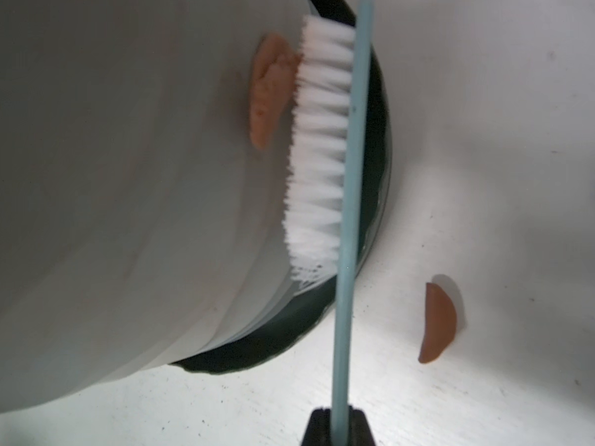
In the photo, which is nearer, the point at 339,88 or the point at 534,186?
the point at 339,88

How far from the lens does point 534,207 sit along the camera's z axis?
0.14m

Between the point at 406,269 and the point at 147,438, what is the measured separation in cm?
21.1

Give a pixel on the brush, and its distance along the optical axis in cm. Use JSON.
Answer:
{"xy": [322, 148], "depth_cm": 9.2}

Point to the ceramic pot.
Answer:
(59,148)

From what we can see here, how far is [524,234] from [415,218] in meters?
0.05

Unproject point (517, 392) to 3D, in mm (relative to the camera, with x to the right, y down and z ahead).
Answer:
(93, 67, 130)

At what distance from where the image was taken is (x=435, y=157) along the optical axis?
0.517ft

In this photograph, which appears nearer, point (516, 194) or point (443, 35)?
point (516, 194)

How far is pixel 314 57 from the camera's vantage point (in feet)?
0.31

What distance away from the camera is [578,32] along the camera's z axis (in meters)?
0.13

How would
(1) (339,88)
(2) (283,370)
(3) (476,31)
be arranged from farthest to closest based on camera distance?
(2) (283,370) > (3) (476,31) > (1) (339,88)

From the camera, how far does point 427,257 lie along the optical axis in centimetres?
15.4

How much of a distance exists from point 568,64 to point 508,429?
5.81 inches

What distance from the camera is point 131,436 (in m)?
0.24

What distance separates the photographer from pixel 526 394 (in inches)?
5.05

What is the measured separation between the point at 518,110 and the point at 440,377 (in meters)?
0.12

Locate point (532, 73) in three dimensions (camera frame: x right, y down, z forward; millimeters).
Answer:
(105, -62, 141)

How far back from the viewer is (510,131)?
143 millimetres
